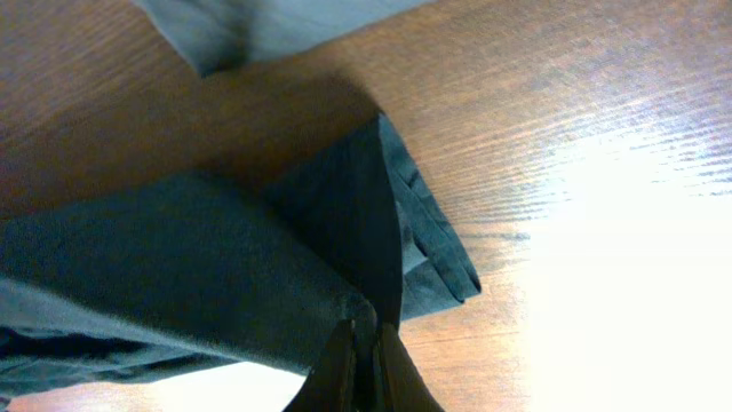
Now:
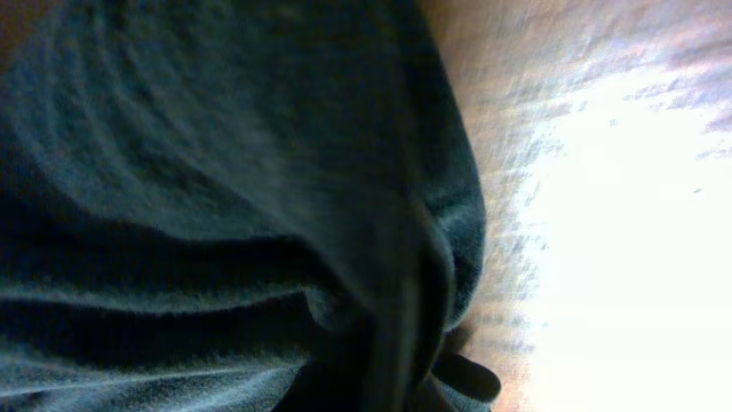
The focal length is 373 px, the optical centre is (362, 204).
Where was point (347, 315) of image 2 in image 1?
moved
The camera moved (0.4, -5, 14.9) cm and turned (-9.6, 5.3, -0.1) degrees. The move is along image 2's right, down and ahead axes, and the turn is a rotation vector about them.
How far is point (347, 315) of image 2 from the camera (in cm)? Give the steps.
Same point in image 1: it moved, so can't triangulate
Estimated depth ≈ 8.6 cm
